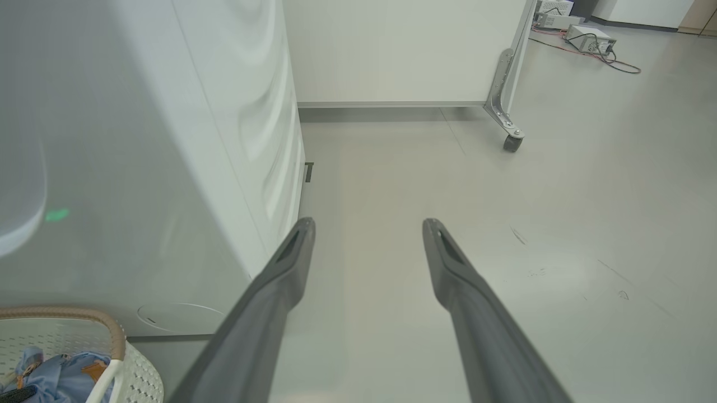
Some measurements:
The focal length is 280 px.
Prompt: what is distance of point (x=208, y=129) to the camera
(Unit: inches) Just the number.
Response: 7.7

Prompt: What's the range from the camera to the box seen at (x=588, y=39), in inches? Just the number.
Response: 59.0

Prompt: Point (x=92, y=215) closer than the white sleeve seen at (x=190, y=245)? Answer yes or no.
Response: No white sleeve visible.

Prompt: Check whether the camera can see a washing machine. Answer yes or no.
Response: Yes.

